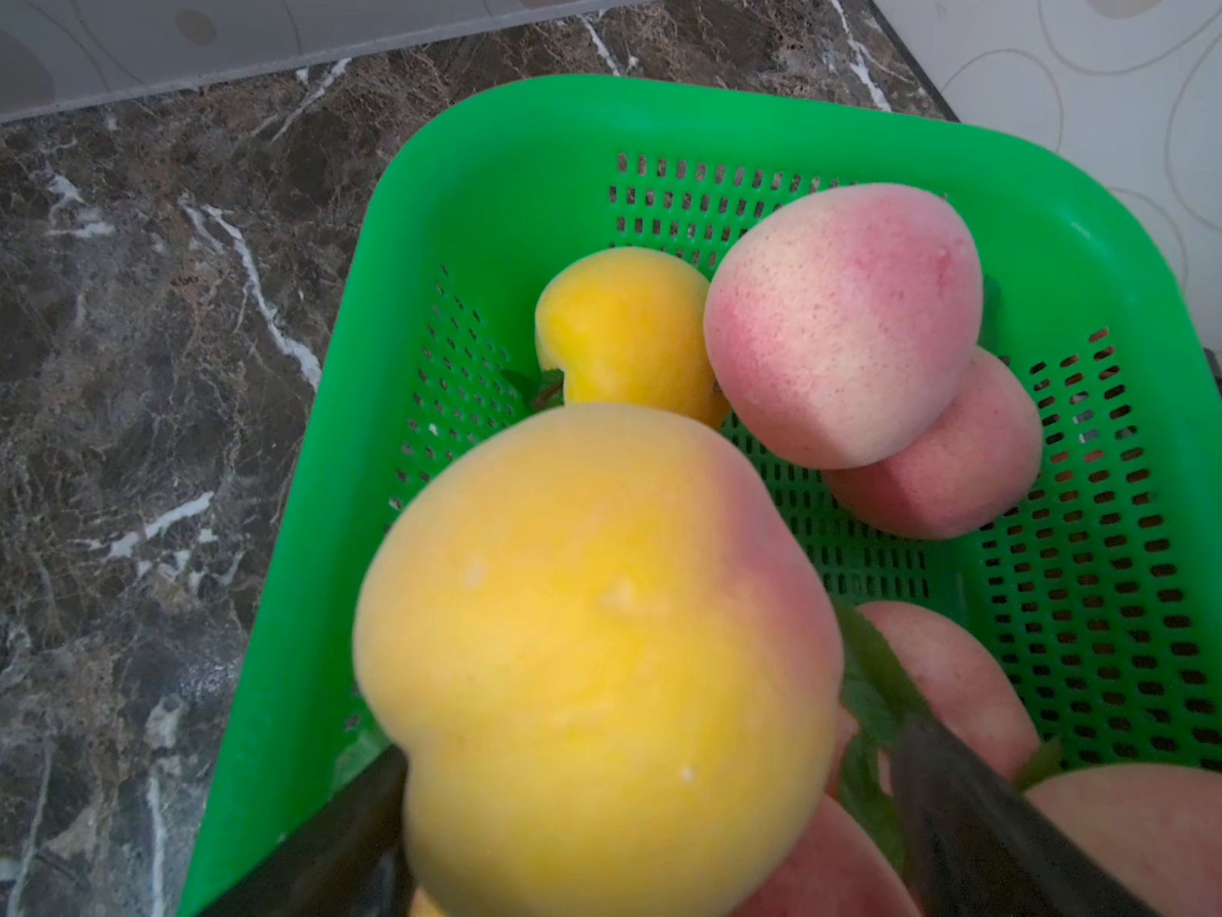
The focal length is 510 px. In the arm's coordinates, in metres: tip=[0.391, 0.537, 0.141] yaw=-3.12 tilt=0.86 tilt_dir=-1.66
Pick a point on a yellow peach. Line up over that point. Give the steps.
Yellow peach: pixel (602, 654)
Spot straight below the gripper: (676, 747)
Offset right in the picture ≈ -0.014 m
Offset up in the picture ≈ 0.013 m
Picture right, in the arm's axes = (cos(yaw), sin(yaw)) = (cos(-3.12), sin(-3.12)) = (-1.000, -0.022)
Picture up, in the arm's axes = (-sin(yaw), cos(yaw)) = (0.022, -1.000)
Move = offset right × picture right + offset up × picture up = -0.014 × (-1.000, -0.022) + 0.013 × (0.022, -1.000) = (0.014, -0.013) m
New position = tip + move = (0.391, 0.537) + (0.014, -0.013) = (0.405, 0.524) m
Distance to move = √(0.014² + (-0.013)²) = 0.019 m
Lined up to begin with (within 0.02 m)? 0.019 < 0.02, so yes
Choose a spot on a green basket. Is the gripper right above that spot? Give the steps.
Green basket: pixel (1121, 590)
Spot straight below the gripper: (676, 747)
Offset right in the picture ≈ 0.159 m
Offset up in the picture ≈ 0.038 m
Picture right, in the arm's axes = (cos(yaw), sin(yaw)) = (cos(-3.12), sin(-3.12)) = (-1.000, -0.022)
Picture up, in the arm's axes = (-sin(yaw), cos(yaw)) = (0.022, -1.000)
Move = offset right × picture right + offset up × picture up = 0.159 × (-1.000, -0.022) + 0.038 × (0.022, -1.000) = (-0.158, -0.041) m
New position = tip + move = (0.391, 0.537) + (-0.158, -0.041) = (0.233, 0.496) m
Distance to move = √((-0.158)² + (-0.041)²) = 0.163 m
Lined up (within 0.02 m)? 0.163 ≥ 0.02, so no
